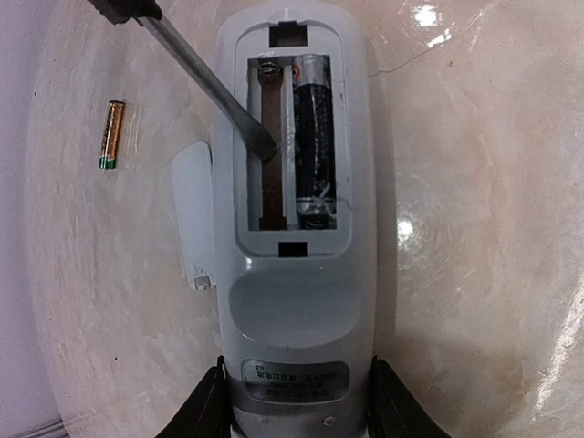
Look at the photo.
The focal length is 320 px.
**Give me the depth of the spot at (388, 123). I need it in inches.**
3.5 inches

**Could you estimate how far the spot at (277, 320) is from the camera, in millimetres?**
78 millimetres

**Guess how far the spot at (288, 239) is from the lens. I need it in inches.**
3.1 inches

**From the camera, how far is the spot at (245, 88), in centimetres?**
7.9 centimetres

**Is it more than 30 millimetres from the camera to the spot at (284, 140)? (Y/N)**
Y

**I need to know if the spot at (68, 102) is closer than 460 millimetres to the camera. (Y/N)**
Y

